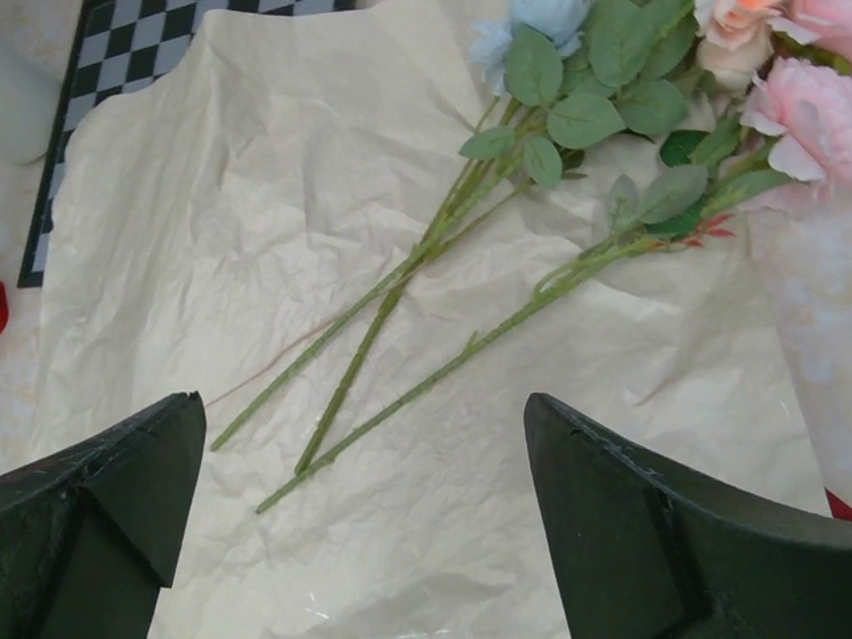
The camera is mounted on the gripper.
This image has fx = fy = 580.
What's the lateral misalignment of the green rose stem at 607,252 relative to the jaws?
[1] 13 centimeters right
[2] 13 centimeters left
[1] 13 centimeters right
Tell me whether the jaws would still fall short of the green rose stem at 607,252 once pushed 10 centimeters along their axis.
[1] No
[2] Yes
[2] Yes
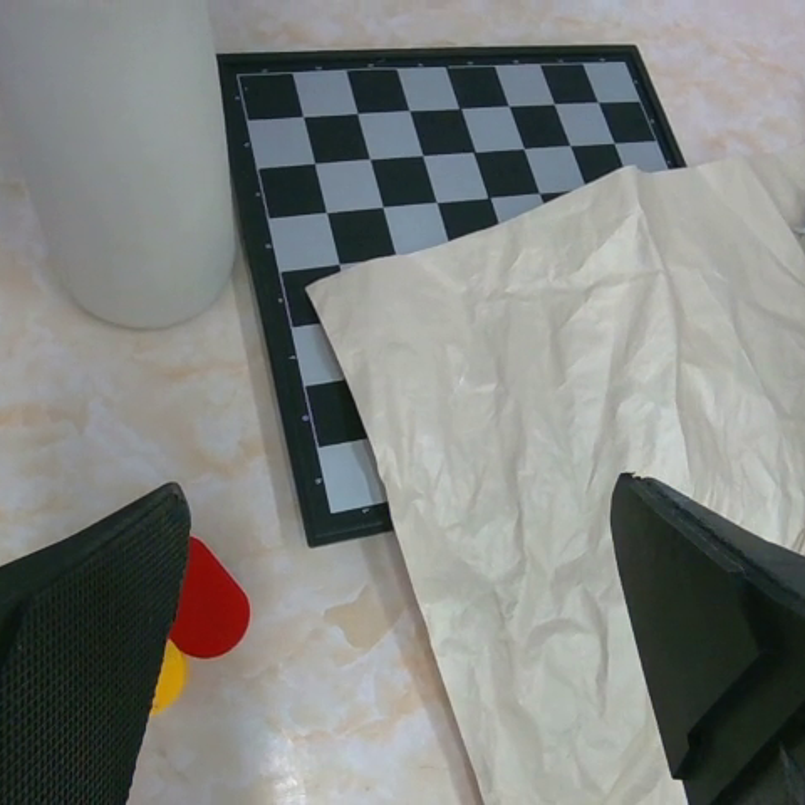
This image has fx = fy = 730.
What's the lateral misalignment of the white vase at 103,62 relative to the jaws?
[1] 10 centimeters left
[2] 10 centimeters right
[1] 10 centimeters left
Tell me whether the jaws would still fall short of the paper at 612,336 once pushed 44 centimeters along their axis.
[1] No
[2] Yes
[1] No
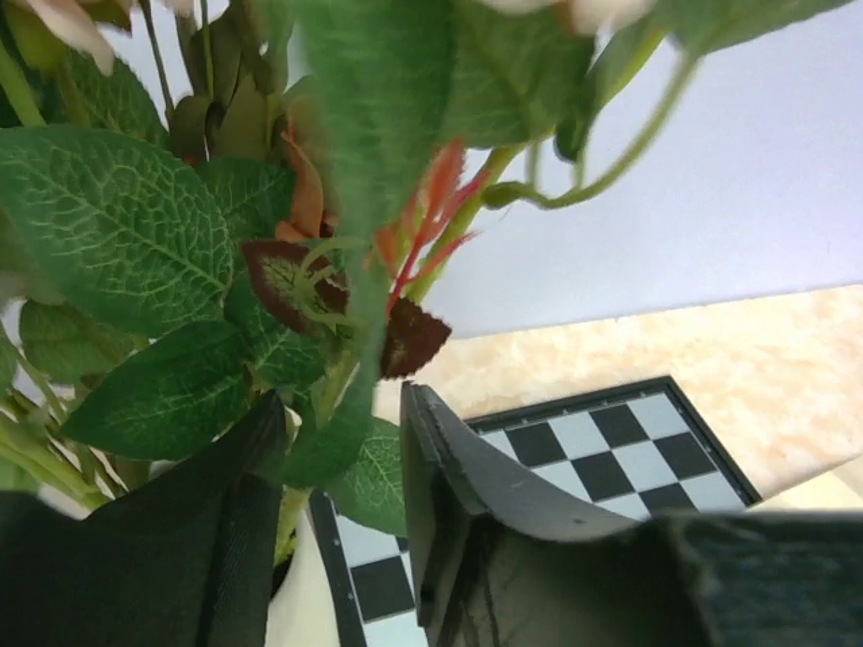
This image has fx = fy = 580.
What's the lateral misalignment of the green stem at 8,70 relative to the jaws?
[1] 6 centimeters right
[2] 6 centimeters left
[2] 6 centimeters left
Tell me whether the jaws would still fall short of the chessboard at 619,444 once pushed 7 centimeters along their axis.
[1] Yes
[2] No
[1] Yes
